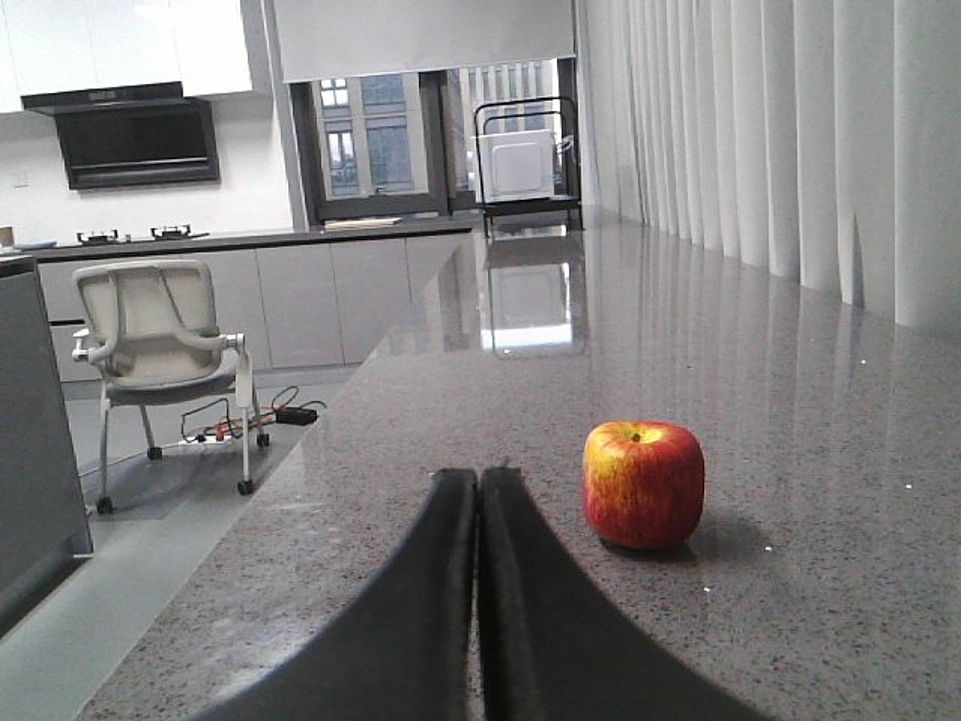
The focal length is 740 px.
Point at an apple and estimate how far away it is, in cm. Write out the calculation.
Location: (641, 464)
Opposite edges: (643, 421), (643, 547)
Size in the image = 547 - 421 = 126 px
Physical size ~ 7.0 cm
Distance from the camera = focal length * physical size / size in the image = 740 * 7.0 / 126 = 41.1 cm
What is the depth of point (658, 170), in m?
2.246
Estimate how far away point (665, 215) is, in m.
2.231
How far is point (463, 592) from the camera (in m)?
0.087
